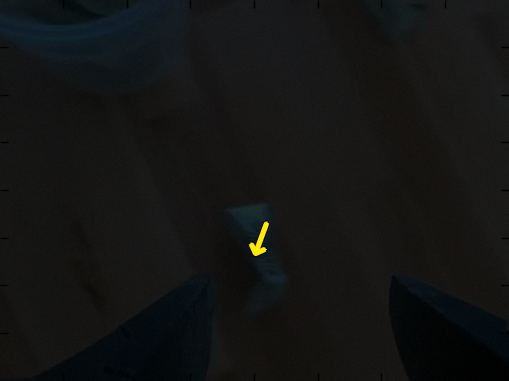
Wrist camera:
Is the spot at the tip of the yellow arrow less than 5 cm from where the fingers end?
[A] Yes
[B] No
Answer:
B
